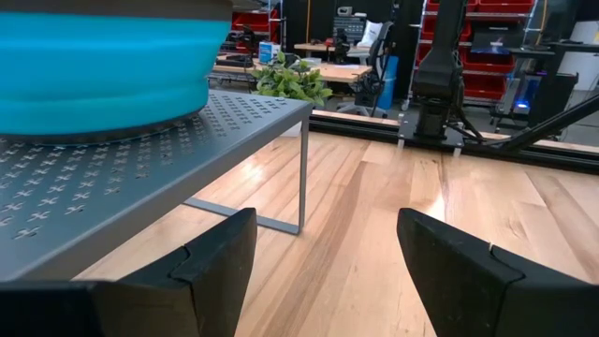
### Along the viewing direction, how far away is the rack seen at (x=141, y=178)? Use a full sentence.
The distance from the camera to the rack seen at (x=141, y=178) comes out to 14.1 cm.

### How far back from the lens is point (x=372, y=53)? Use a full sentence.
Point (x=372, y=53) has a depth from the camera of 333.0 cm.

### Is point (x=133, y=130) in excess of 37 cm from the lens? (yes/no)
no

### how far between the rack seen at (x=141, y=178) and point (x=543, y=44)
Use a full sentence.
Taking depth into account, the rack seen at (x=141, y=178) and point (x=543, y=44) are 429.0 cm apart.

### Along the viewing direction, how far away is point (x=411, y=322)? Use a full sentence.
The camera depth at point (x=411, y=322) is 25.2 cm.

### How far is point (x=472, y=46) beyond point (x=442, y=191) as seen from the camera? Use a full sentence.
Point (x=472, y=46) is farther from the camera than point (x=442, y=191) by 319.8 cm.

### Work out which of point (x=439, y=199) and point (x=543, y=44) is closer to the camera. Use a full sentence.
In this photo, of point (x=439, y=199) and point (x=543, y=44), the one closer to the camera is point (x=439, y=199).

